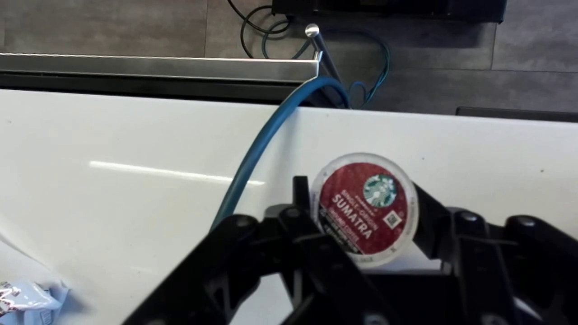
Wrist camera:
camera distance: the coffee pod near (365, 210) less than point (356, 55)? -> yes
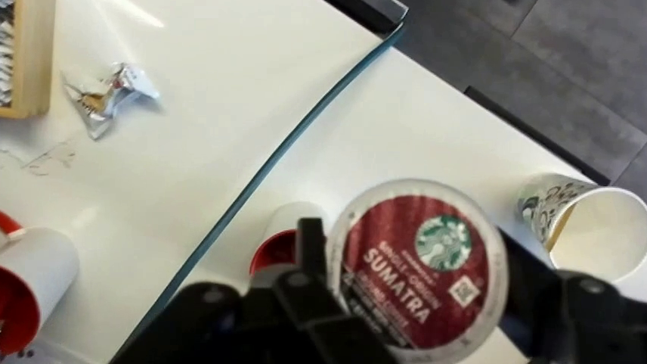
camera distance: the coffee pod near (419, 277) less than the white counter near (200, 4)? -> yes
